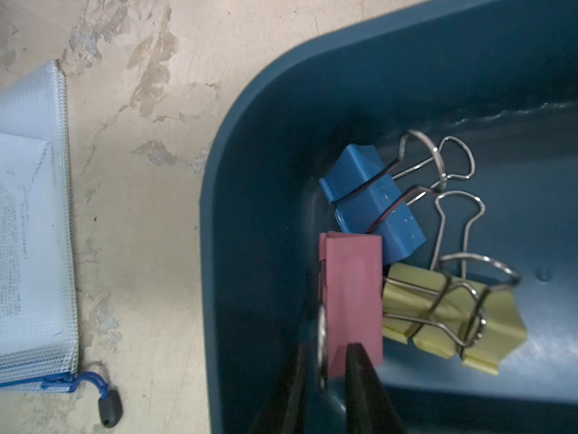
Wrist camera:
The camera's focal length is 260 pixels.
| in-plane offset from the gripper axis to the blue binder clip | 0.013m to the right; 0.045m up |
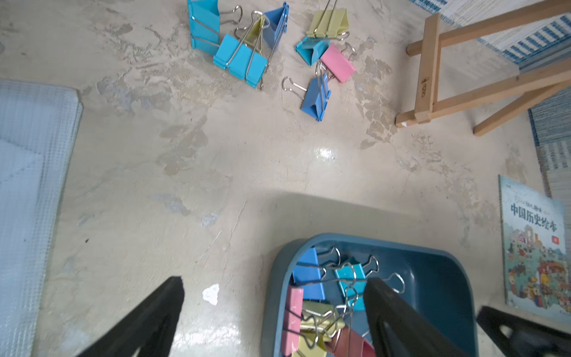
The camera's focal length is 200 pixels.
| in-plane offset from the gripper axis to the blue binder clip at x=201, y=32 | 0.082m to the left; 0.117m up |
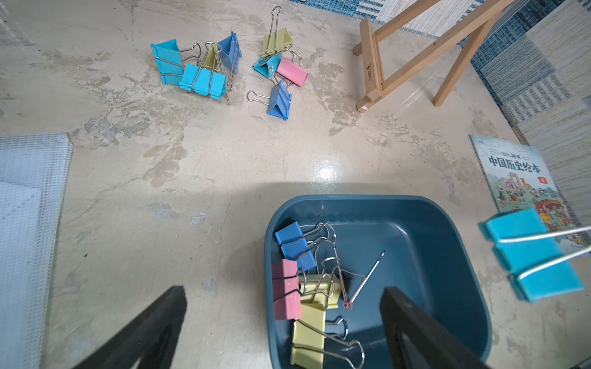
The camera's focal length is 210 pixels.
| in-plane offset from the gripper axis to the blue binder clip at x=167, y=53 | 0.145m to the left; 0.103m up |
